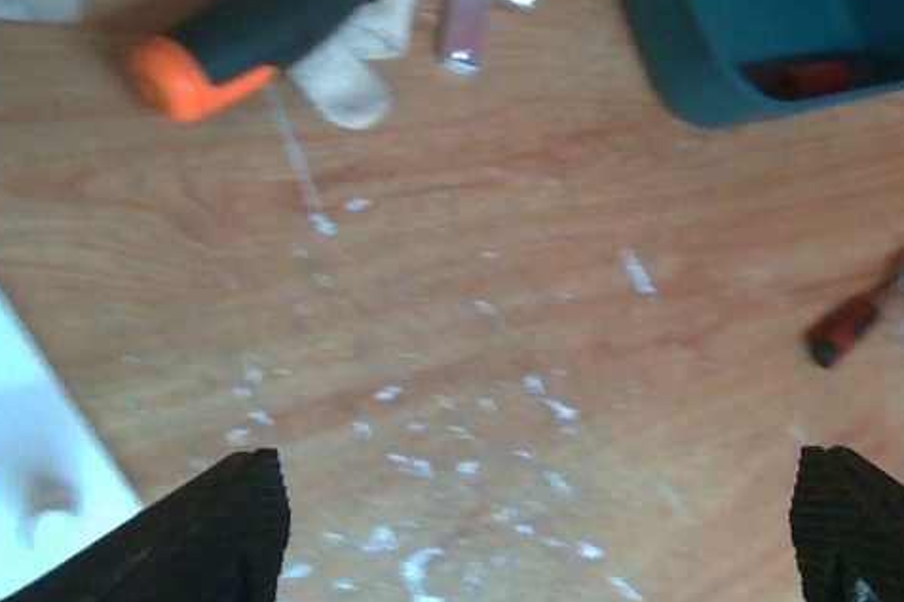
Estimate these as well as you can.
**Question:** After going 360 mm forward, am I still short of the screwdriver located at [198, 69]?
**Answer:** no

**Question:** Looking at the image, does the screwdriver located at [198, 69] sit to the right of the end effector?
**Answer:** no

